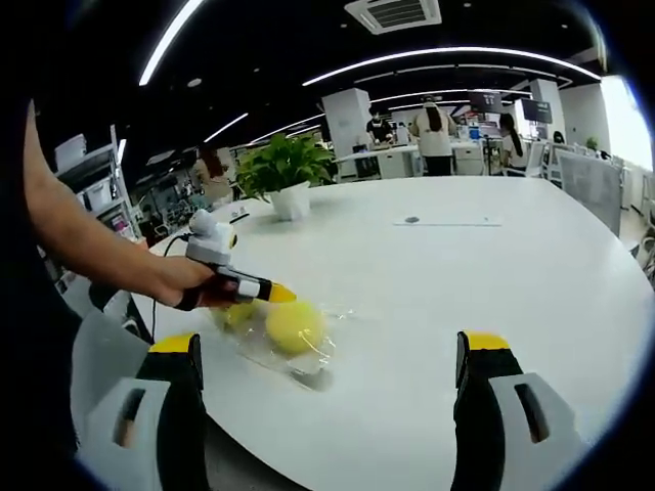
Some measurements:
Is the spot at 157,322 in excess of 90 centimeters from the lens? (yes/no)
No.

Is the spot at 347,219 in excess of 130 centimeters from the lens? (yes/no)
No.

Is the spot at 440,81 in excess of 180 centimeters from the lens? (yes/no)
Yes.

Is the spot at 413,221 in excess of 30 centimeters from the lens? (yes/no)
Yes.

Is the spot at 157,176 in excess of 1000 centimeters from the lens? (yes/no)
No.

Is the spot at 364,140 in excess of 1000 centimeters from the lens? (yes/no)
No.

